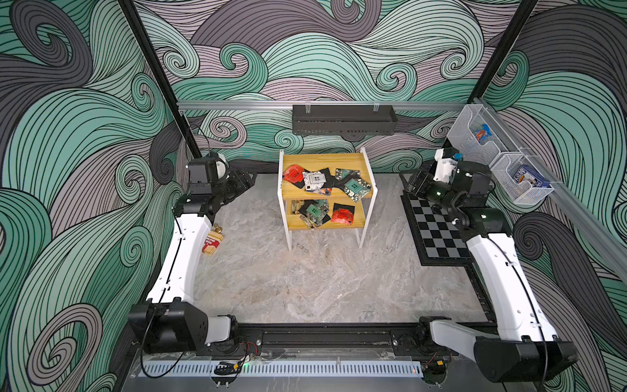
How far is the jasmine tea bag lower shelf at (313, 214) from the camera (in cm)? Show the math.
Endpoints: (297, 214), (329, 213)
Physical size ~ 11.9 cm
Size in the image = sqrt((329 - 297)**2 + (214 - 213)**2) = 32 px
Focal length ~ 240 px
Distance from the camera = focal length * physical size / size in the image = 240 * 11.9 / 32 = 89.2 cm
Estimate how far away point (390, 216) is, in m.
1.067
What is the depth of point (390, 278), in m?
0.886
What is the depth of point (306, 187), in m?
0.724
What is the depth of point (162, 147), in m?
0.917
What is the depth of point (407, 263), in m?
0.928
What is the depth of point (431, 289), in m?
0.858
